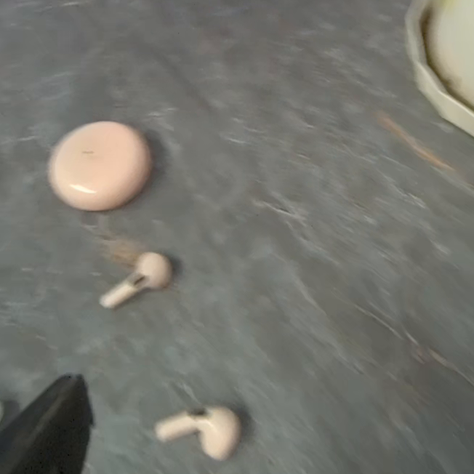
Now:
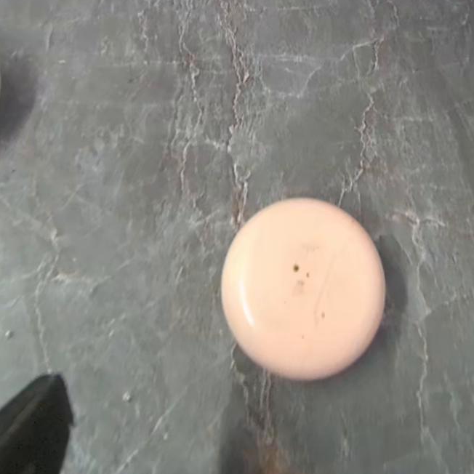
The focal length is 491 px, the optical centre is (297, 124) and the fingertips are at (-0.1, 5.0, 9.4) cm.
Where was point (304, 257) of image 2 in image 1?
[89, 145]
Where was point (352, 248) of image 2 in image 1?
[116, 131]
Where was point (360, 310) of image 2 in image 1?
[133, 152]
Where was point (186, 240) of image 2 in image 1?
[28, 188]
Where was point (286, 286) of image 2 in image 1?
[84, 161]
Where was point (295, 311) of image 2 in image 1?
[95, 168]
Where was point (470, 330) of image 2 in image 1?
[204, 144]
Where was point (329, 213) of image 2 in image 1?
[99, 124]
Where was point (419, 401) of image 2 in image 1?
[189, 185]
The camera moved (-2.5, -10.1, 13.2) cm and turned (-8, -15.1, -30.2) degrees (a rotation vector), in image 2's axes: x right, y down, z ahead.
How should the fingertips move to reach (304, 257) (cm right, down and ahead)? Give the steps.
Match in image 1: (89, 145)
Lens distortion: small
With the camera's turn undone = (89, 145) rotated by (8, 15.1, 30.2) degrees = (255, 10)
Disparity in y = 10 − 257 = -247 px
Pixels from centre = 10 − 124 = -114 px
Depth = (focal length × move down − pixels from centre × move ahead) ÷ disparity = (491 × (-10.1) − (-114) × 13.2) ÷ (-247) = (-4959.1 − (-1504.8)) ÷ (-247) = -3454.3 ÷ (-247) = 14.0 cm
Right of the camera ≈ 0.2 cm
Down from the camera ≈ 3.6 cm
From the fingertips = (right, down, depth) − fingertips = (0.2, 3.6, 14.0) − (-0.1, 5.0, 9.4) = (0.3, -1.4, 4.6) cm
Would closing now pinch that exact spot? no
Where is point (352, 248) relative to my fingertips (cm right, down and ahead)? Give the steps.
Match in image 1: (116, 131)
Lens distortion: small
With the camera's turn undone = (116, 131) rotated by (8, 15.1, 30.2) degrees = (283, 10)
Disparity in y = 10 − 248 = -238 px
Pixels from centre = 10 − 124 = -114 px
Depth = (focal length × move down − pixels from centre × move ahead) ÷ disparity = (491 × (-10.1) − (-114) × 13.2) ÷ (-238) = (-4959.1 − (-1504.8)) ÷ (-238) = -3454.3 ÷ (-238) = 14.5 cm
Right of the camera ≈ 1.6 cm
Down from the camera ≈ 3.5 cm
From the fingertips = (right, down, depth) − fingertips = (1.6, 3.5, 14.5) − (-0.1, 5.0, 9.4) = (1.7, -1.5, 5.1) cm
Would closing now pinch that exact spot? no
